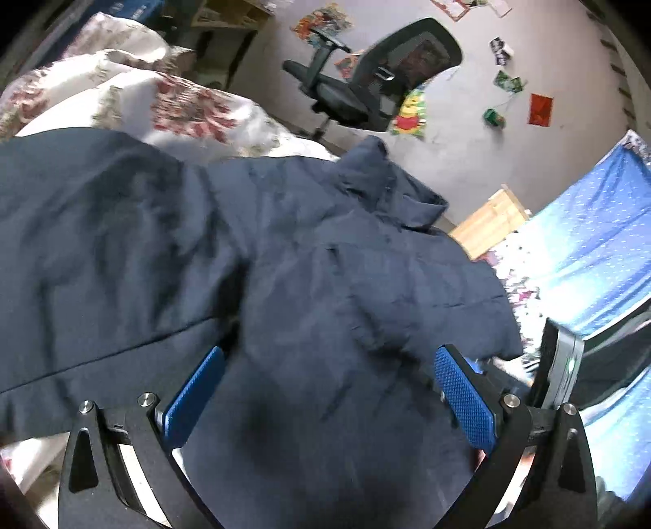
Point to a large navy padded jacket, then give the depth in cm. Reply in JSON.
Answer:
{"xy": [285, 265], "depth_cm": 22.5}

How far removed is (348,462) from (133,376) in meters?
0.149

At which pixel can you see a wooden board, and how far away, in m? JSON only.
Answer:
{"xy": [492, 224], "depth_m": 1.260}

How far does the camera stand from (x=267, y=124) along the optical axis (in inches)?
13.67

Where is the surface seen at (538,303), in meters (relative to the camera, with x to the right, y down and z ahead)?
(0.937, 0.132, 0.795)

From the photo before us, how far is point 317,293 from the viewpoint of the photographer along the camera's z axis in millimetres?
225

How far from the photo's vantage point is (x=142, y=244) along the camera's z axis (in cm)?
11.7

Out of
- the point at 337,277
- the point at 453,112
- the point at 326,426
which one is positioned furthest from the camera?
the point at 453,112

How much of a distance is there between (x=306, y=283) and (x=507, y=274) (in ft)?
3.788

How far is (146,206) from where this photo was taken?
0.129 meters

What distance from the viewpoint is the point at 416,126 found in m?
1.592

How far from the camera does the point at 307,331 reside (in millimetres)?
199

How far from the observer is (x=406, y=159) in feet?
6.026

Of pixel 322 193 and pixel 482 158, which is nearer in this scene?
pixel 322 193

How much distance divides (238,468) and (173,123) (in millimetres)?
314

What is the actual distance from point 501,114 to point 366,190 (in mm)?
2130

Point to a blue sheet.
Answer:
[590,244]

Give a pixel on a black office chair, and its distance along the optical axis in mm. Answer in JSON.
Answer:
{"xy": [379, 77], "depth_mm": 690}

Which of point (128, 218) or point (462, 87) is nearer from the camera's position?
point (128, 218)

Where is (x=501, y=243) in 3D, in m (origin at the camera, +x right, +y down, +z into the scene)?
(0.840, -0.144, 0.979)

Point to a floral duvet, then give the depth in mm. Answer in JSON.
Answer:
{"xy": [175, 102], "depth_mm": 199}

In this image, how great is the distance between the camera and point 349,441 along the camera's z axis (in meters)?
0.155
